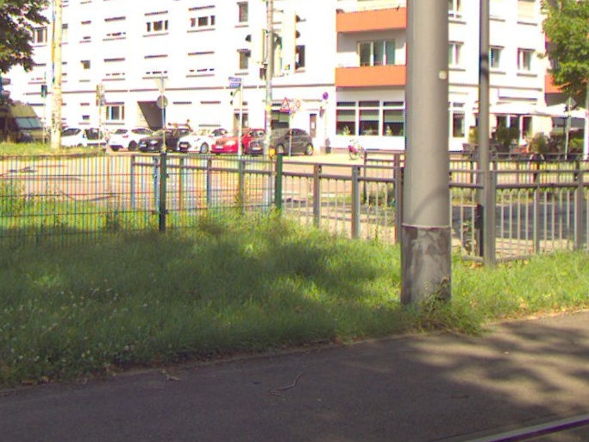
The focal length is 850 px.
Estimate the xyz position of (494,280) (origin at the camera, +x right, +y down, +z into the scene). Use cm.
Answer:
(167, 47, 800)

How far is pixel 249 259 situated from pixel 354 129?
1606 inches

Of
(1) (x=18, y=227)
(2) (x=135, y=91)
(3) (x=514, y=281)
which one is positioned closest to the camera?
(3) (x=514, y=281)

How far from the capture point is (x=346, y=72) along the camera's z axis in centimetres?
4763

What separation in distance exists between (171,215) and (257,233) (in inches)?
107

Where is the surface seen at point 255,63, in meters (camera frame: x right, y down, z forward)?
(-0.68, -2.66, 15.04)

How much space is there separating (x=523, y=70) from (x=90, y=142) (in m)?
27.7

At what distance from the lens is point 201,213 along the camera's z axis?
1025 cm

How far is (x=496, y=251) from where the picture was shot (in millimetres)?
8941

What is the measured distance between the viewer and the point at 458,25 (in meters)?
48.6

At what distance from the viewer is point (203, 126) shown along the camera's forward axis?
48.3 m

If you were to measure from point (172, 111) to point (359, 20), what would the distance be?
15591mm

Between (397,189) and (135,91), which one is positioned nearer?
(397,189)

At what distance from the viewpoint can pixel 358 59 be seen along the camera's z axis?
47200 millimetres

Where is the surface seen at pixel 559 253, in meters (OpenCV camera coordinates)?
(2.53, 0.27, 9.21)

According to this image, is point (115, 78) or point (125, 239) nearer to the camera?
point (125, 239)

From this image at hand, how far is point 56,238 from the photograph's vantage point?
8.90 m

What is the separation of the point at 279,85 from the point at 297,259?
43640 millimetres

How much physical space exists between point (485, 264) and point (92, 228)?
13.9ft

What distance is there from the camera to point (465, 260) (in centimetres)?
891

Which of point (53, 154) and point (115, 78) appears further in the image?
point (115, 78)

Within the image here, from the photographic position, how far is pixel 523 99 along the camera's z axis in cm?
4600

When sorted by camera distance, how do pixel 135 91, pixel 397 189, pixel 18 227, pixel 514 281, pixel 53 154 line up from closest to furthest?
pixel 397 189 < pixel 514 281 < pixel 18 227 < pixel 53 154 < pixel 135 91
